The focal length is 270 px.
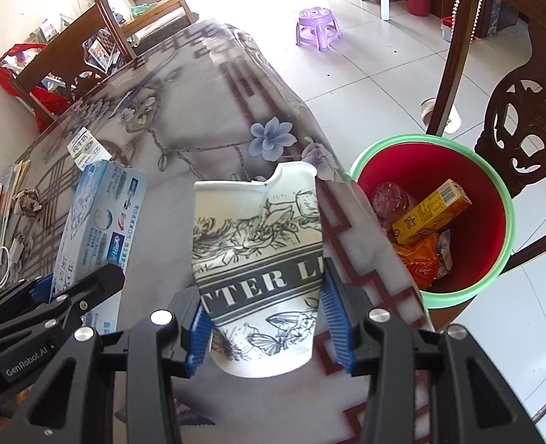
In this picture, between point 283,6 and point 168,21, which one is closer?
point 168,21

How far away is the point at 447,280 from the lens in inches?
15.34

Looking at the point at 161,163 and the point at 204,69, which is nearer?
the point at 161,163

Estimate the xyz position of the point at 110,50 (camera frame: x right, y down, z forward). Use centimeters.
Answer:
(-106.7, -108.3, 125.9)

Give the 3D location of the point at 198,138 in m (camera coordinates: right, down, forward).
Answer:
(-0.098, -0.108, 0.333)

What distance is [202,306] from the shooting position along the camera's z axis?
0.085m

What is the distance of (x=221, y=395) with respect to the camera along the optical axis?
204mm

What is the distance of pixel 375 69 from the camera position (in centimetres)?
130.1

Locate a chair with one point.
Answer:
(532, 114)

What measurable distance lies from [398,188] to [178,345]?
16.46 inches

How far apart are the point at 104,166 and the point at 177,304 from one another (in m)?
0.116

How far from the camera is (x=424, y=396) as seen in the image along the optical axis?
15.8 cm

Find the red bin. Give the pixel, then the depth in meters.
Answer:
(488, 238), 0.299 meters

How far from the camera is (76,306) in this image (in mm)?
110

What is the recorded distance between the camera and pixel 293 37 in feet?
5.288

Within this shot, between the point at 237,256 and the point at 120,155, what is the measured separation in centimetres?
37.7

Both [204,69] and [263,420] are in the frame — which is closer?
[263,420]

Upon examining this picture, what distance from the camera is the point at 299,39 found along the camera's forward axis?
1520mm

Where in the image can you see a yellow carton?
(431, 218)

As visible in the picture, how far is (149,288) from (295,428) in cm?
20.1

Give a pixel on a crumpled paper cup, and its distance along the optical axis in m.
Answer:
(259, 268), 0.094 m
